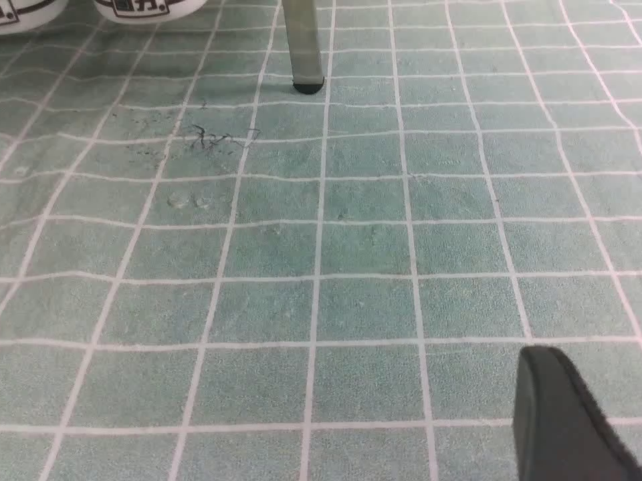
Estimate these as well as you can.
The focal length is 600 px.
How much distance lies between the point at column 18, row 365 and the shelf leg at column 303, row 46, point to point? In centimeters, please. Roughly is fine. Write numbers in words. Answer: twenty-five centimetres
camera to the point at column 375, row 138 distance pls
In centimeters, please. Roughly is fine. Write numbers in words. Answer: thirty-eight centimetres
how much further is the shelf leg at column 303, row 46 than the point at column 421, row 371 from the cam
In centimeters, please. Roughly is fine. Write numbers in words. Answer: fifteen centimetres
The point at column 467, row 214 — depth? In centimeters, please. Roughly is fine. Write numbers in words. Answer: thirty-two centimetres
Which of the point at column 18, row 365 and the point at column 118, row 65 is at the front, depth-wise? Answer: the point at column 18, row 365
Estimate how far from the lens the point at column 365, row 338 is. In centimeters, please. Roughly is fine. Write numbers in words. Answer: twenty-seven centimetres
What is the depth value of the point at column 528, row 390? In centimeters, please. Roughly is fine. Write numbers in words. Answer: ten centimetres
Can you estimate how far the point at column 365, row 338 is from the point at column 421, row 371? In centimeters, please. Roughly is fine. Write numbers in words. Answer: three centimetres
